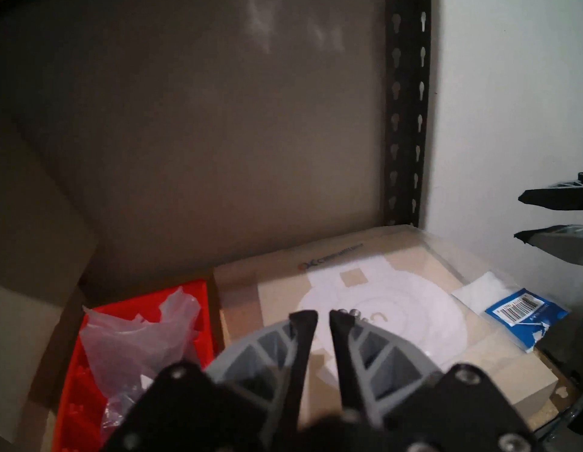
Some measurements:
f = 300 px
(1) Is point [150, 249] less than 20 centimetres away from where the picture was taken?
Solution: nope
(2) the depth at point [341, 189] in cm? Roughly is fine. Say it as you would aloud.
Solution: forty centimetres
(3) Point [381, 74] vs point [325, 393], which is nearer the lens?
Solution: point [325, 393]
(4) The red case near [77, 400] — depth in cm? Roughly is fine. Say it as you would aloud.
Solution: sixteen centimetres
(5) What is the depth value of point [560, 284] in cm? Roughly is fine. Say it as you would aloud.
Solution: sixty-four centimetres
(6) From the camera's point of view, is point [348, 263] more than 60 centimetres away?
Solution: nope
